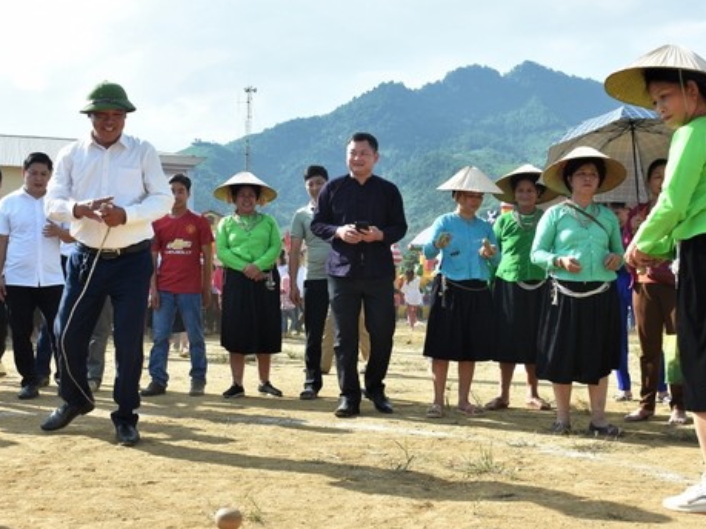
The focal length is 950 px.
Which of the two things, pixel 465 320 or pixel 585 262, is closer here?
pixel 585 262

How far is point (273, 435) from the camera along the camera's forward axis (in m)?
6.52

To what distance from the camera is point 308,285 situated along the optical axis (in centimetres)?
926

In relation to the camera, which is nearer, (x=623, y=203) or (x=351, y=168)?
(x=351, y=168)

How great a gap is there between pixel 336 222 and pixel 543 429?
7.86 ft

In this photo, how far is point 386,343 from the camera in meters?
7.87

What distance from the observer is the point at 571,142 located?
30.4 feet

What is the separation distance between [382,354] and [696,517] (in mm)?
3772

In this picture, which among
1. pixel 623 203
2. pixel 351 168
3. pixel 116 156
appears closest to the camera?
pixel 116 156

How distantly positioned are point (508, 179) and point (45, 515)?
5198mm

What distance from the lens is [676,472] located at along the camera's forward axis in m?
5.45

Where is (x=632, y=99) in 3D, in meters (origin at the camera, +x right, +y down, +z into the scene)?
(1.51, -0.89, 5.20)

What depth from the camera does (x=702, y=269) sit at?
460cm

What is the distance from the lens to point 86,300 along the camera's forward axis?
245 inches

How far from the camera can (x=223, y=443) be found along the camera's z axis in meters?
6.17

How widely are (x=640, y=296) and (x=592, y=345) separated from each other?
136 cm

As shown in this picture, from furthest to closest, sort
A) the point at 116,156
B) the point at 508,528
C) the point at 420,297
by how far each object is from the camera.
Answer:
the point at 420,297
the point at 116,156
the point at 508,528

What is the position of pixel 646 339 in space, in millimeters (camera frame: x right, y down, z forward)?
(2341, 596, 7702)

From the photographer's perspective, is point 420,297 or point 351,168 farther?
point 420,297

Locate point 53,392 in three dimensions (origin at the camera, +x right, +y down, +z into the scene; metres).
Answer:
(-2.89, 1.24, 8.98)

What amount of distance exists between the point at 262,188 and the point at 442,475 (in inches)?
186

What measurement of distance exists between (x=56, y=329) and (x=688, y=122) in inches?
165

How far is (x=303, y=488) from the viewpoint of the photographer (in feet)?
15.8
